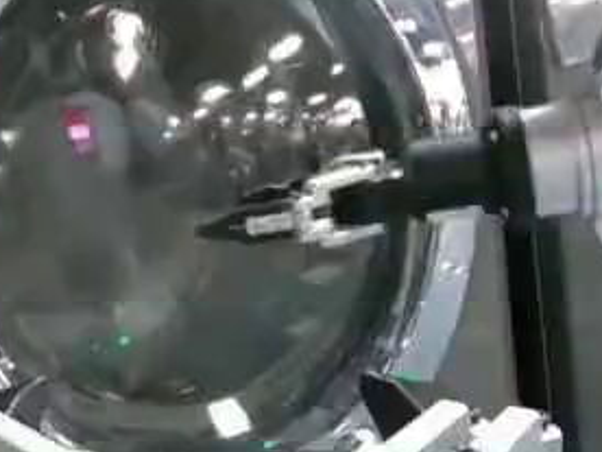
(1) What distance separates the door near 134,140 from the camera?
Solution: about 23.4 in
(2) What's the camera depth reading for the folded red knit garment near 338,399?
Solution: I can't spot any folded red knit garment.
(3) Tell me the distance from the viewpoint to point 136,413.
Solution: about 22.6 in
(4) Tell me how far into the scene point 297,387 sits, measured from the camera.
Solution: about 24.6 in
